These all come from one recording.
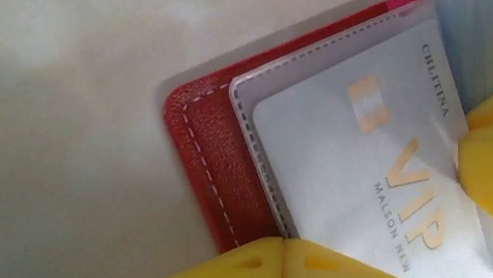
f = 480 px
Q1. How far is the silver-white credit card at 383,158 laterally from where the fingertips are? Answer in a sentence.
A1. The left/right displacement of the silver-white credit card at 383,158 relative to the tool tip is 0.9 in right.

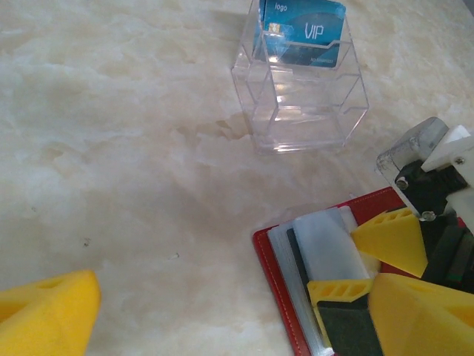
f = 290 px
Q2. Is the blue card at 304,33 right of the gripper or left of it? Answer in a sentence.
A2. Aligning the TCP with the blue card at 304,33 requires a shift to the right.

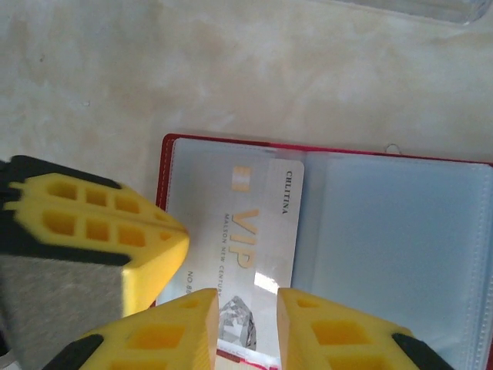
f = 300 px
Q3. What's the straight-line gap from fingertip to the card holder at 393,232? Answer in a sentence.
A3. The separation between the fingertips and the card holder at 393,232 measures 2.4 in.

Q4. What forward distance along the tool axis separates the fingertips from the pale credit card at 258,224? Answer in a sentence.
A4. The approach-axis offset between the TCP and the pale credit card at 258,224 is 1.7 in.

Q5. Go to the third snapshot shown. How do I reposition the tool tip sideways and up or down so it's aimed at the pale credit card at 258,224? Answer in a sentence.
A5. In the plane normal to the approach direction, the tool must move to align with the pale credit card at 258,224 by 0.2 in right and 0.0 in up.

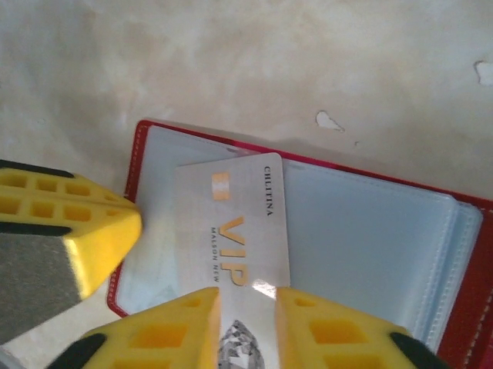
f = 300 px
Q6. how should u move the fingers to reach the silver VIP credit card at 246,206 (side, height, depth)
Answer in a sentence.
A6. Your fingertips get to the silver VIP credit card at 246,206 if you move the hand 0.0 in left, 0.5 in up and 1.4 in forward.

